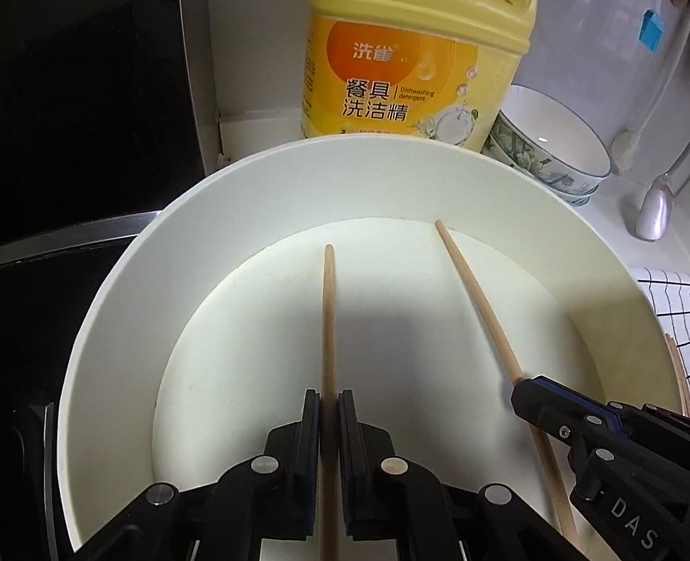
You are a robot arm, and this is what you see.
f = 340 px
Question: Give me the depth of the surface at 473,171.
Answer: approx. 18.6 centimetres

Question: Estimate how far from the lens the surface at 202,95 is.
Answer: approx. 18.5 centimetres

Question: What is the distance between the camera and the surface at 533,370?
Answer: approx. 16.8 centimetres

Question: Looking at this photo, what's the depth of the surface at 571,113?
Answer: approx. 23.2 centimetres

Question: What's the depth of the surface at 580,266 in this frame?
Answer: approx. 17.9 centimetres

Question: So is the surface at 503,400 further from the camera than 12 centimetres, would you say? True or false?
Answer: true

Question: Measure the straight-line distance from the surface at 503,400 to the surface at 571,113.
Answer: approx. 26.5 centimetres

